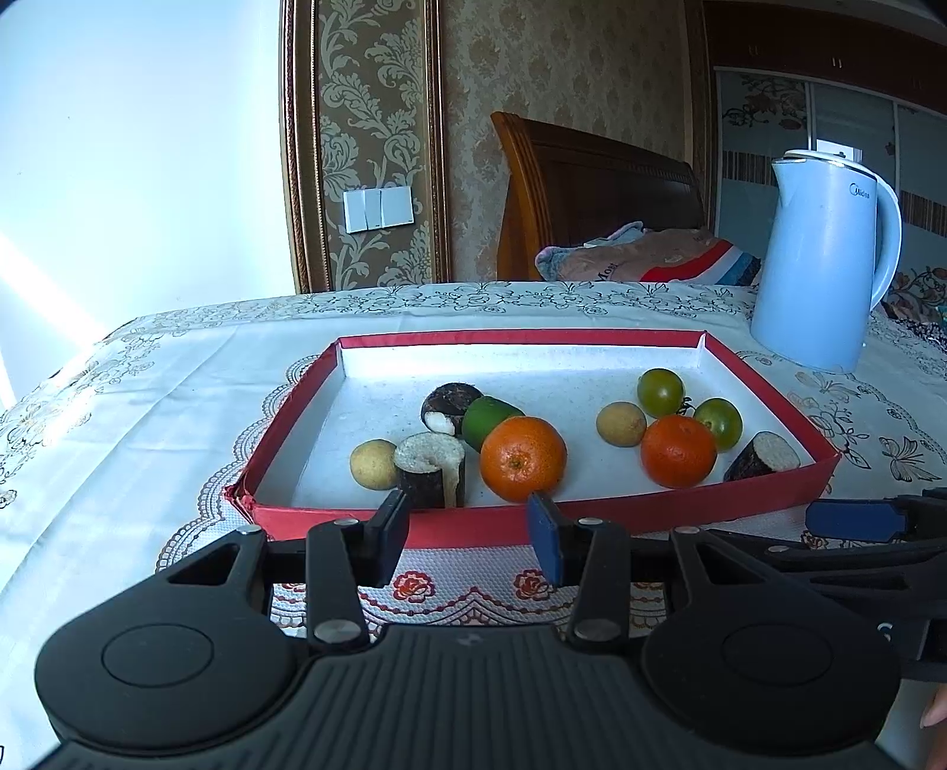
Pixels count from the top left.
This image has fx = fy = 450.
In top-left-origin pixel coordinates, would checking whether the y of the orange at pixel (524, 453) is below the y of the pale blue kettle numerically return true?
no
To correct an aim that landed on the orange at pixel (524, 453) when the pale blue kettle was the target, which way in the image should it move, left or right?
right
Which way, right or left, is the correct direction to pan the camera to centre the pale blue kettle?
right
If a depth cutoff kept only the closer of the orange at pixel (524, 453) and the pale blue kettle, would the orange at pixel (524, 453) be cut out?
no
